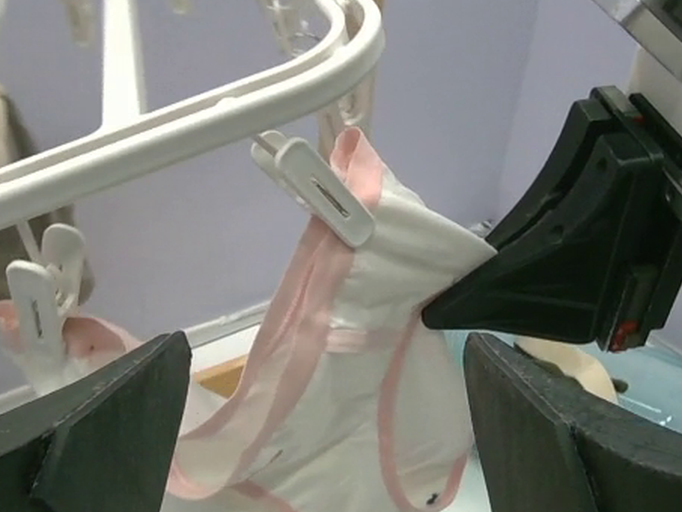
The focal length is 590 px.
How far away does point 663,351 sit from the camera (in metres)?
0.722

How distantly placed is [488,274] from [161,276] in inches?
23.73

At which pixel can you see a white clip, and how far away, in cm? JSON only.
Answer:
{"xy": [316, 192], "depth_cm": 20.9}

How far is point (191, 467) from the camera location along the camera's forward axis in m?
0.260

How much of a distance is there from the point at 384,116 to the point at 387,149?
2.18 inches

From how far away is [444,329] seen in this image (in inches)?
10.73

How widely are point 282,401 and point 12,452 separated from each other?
0.181 m

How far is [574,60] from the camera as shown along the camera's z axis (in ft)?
2.957

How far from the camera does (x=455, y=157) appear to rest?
0.999m

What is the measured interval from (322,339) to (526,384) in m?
0.152

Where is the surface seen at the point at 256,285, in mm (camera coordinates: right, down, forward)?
(-126, 45, 887)

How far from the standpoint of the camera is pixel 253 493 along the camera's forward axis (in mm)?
282

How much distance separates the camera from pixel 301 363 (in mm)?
248

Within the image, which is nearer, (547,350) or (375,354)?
(375,354)

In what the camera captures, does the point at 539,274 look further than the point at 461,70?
No

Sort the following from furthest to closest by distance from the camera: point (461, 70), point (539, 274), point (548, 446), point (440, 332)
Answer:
point (461, 70), point (440, 332), point (539, 274), point (548, 446)

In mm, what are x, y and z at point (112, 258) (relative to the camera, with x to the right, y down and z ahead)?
(-280, 3, 723)

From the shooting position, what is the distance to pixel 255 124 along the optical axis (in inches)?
6.66
